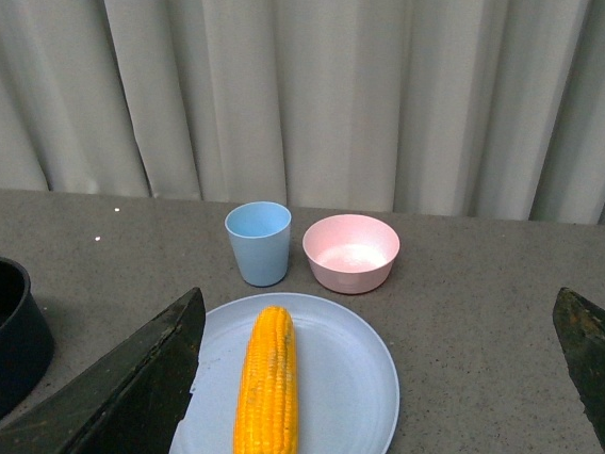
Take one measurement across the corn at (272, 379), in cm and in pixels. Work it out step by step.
Physical size ≈ 4.5 cm
Edge pixels: (241, 379), (296, 379)
Apparent size = 296 − 241 = 55 px
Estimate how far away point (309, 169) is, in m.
0.65
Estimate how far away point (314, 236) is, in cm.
54.7
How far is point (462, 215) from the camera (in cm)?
67.9
